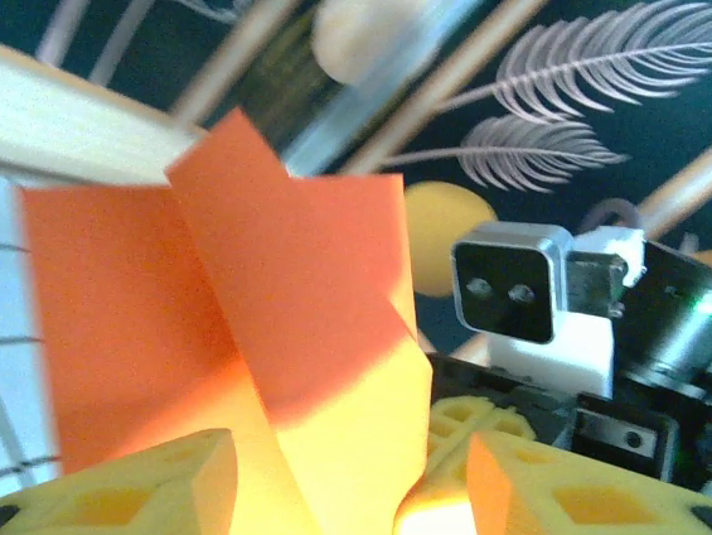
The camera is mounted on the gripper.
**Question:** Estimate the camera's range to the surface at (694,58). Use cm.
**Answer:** Roughly 64.6 cm.

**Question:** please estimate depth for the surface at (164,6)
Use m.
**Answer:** Roughly 0.507 m.

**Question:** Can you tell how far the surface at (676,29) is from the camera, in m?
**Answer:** Roughly 0.655 m.

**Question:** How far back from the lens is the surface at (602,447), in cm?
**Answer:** Roughly 18.9 cm.

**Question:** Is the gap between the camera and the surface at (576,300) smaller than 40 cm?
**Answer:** Yes.

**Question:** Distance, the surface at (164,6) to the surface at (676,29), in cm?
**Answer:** Roughly 63.1 cm.

